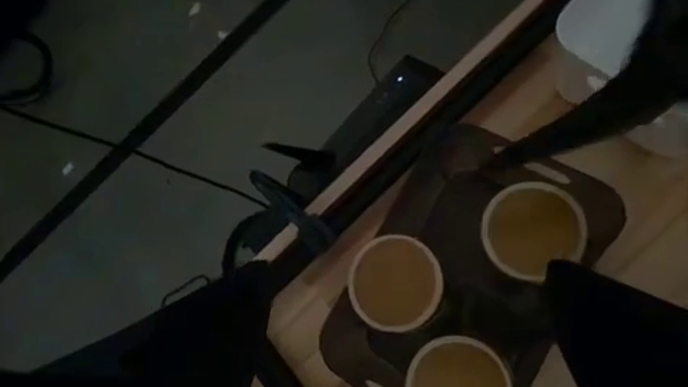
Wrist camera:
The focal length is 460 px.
<question>What's the depth of the brown-grey bin at (352, 359) in this frame? Reply in plain English.</question>
<answer>From the look of it, the brown-grey bin at (352, 359) is 34.1cm from the camera.</answer>
<question>quick q: the spot at (53, 269) under 100cm from the cam?</question>
<answer>no</answer>
<question>Work out how far the spot at (664, 6) is from the camera's viewpoint. Reply in plain English.</question>
<answer>The camera sees the spot at (664, 6) at a depth of 15.0cm.</answer>
<question>Compare the spot at (388, 306) with the spot at (381, 123): which one is closer to the camera? Reply in plain English.</question>
<answer>Of the spot at (388, 306) and the spot at (381, 123), the lower depth value goes to the spot at (388, 306).</answer>
<question>I want to know how far the spot at (553, 81) is from the camera. Reply in plain English.</question>
<answer>The spot at (553, 81) sits 38.6cm from the camera.</answer>
<question>How far away does the spot at (496, 312) sit from the point where this was shot? Reply in plain English.</question>
<answer>Along the camera's viewing axis, the spot at (496, 312) is 34.6cm out.</answer>
<question>Could you estimate how far the spot at (258, 339) is from the camera? Reply in plain English.</question>
<answer>From where the picture was taken, the spot at (258, 339) is about 9.8cm away.</answer>
